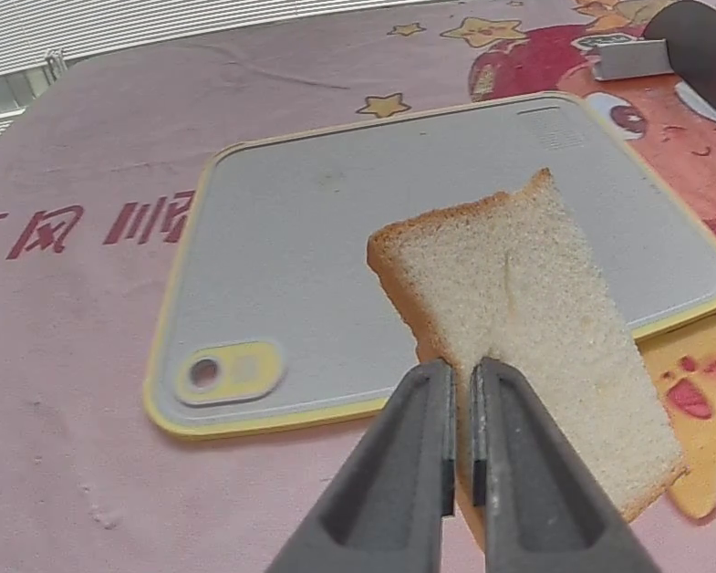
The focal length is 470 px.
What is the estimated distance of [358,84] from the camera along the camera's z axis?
0.360 metres

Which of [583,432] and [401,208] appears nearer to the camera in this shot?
[583,432]

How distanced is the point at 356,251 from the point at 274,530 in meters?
0.124

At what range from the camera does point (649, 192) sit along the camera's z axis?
217 millimetres

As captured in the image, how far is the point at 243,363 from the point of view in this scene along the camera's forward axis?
0.656ft

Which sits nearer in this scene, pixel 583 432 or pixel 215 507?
pixel 583 432

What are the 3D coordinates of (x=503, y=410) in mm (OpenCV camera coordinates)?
(24, 22, 81)

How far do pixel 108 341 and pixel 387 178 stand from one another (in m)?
0.165

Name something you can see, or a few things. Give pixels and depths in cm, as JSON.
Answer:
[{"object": "board", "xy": [340, 231], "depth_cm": 24.2}]

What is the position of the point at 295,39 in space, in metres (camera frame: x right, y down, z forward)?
(-0.073, -0.249, 0.452)

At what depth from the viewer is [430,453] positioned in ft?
0.244

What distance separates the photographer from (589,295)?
101 millimetres

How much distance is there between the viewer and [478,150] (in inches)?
10.56

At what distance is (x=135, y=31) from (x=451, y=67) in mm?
820

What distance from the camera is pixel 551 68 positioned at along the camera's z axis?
1.079ft

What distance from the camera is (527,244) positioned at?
105 millimetres

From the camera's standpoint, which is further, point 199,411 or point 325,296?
point 325,296

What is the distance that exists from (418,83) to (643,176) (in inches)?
7.59
